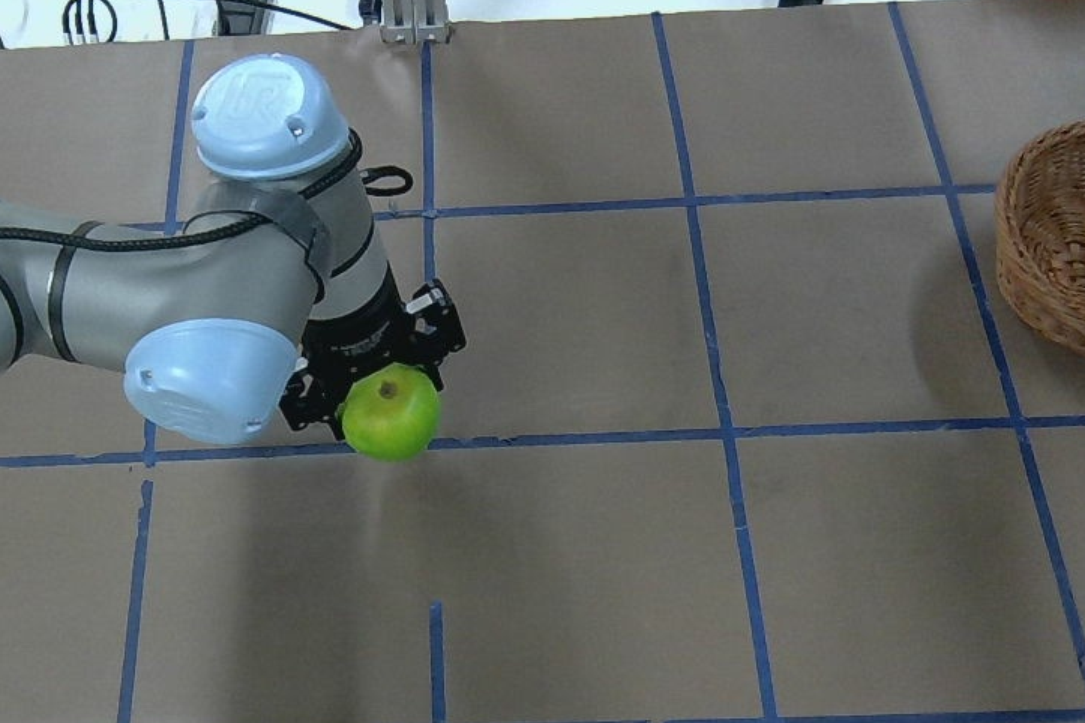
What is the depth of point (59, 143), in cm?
104.4
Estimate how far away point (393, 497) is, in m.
0.865
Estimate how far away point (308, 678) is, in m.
0.805
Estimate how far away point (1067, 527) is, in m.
0.829
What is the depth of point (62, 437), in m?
0.908
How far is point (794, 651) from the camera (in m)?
0.798
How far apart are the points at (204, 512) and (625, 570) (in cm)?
34.5
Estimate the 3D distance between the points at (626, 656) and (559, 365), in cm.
25.9
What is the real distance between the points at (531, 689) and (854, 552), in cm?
27.9
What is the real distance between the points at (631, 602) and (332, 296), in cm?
36.4
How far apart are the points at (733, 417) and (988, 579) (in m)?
0.228
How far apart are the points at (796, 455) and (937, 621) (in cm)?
16.6
